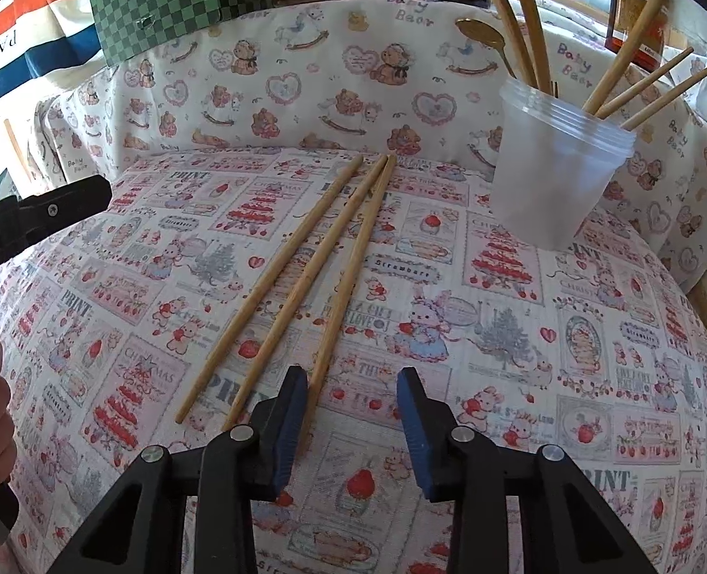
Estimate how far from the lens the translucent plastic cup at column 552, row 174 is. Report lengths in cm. about 14.3 cm
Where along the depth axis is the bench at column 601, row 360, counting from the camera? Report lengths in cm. about 12.9 cm
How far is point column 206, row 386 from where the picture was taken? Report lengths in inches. about 5.1 in
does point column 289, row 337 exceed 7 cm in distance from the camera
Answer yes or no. yes
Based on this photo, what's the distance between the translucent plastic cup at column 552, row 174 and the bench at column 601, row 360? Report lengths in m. about 0.111 m
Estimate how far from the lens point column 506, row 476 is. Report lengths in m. about 0.060 m
